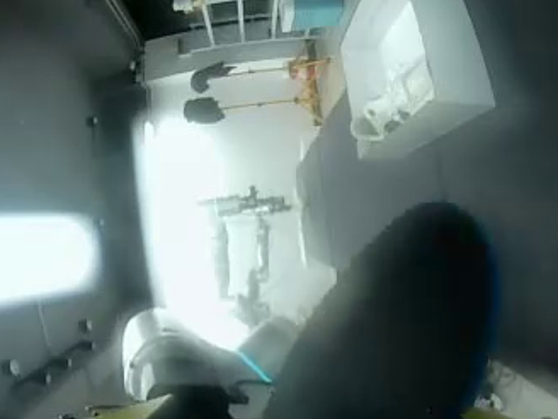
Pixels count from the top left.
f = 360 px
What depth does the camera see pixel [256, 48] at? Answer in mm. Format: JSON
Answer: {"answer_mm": 4923}
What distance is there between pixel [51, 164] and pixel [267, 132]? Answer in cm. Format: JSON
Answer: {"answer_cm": 277.4}
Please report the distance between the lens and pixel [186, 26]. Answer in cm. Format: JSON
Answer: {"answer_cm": 495.2}
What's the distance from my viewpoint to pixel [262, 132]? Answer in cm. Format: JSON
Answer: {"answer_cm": 481.5}
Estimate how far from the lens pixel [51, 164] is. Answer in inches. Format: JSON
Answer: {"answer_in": 133.7}
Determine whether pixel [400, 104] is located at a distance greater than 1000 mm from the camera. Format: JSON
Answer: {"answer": false}
